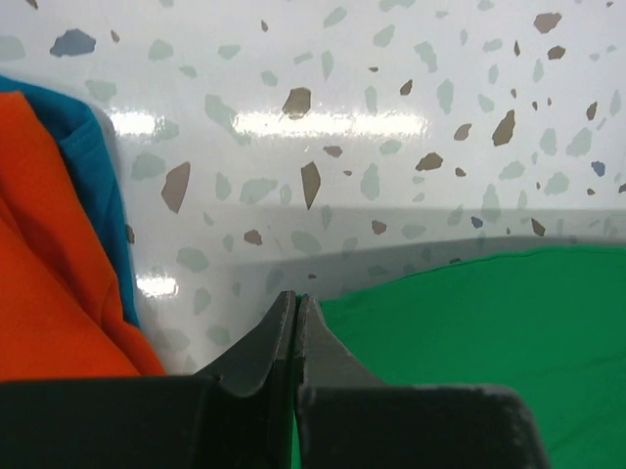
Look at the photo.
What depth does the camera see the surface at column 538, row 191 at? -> 269 mm
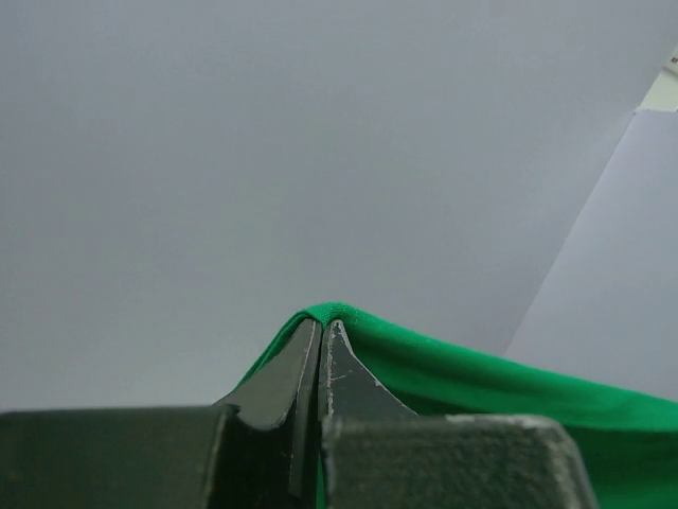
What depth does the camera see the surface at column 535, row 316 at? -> 1017 mm
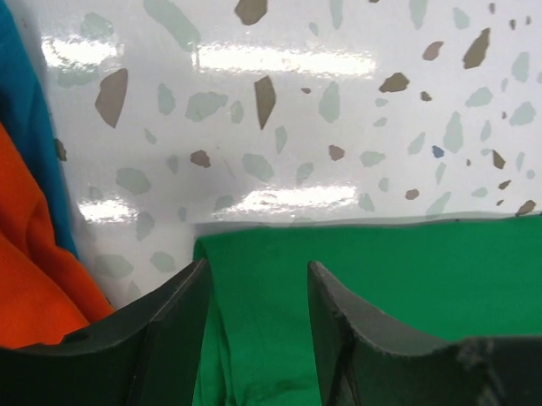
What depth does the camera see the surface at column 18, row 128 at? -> 148 mm
